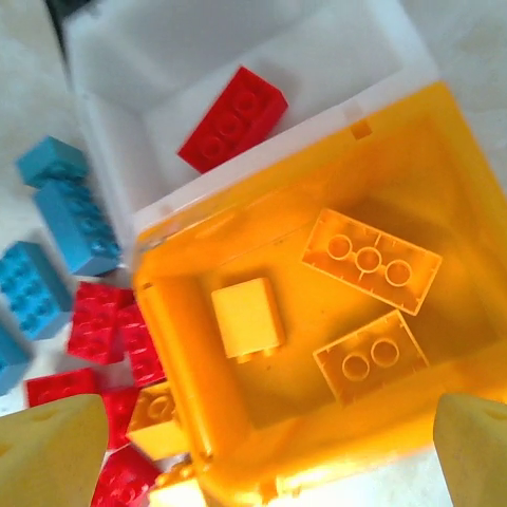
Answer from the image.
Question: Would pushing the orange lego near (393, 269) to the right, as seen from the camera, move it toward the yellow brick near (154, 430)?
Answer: no

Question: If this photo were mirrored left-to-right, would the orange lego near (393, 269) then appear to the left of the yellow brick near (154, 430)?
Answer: yes

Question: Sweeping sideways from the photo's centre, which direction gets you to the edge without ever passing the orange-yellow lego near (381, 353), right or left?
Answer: left

